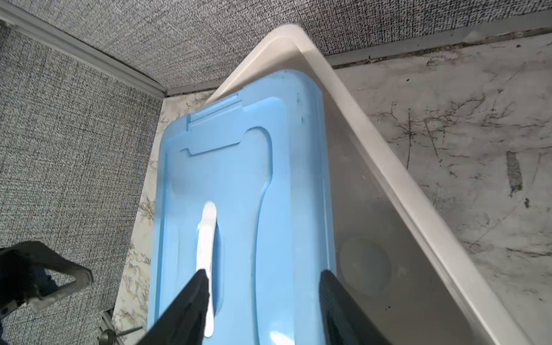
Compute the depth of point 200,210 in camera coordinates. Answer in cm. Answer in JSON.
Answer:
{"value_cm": 22.3}
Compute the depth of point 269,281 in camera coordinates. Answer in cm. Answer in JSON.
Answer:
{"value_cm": 16.5}
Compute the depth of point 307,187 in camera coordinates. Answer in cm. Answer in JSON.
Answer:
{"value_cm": 15.2}
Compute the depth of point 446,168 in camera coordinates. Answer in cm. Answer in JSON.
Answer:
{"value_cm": 26.5}
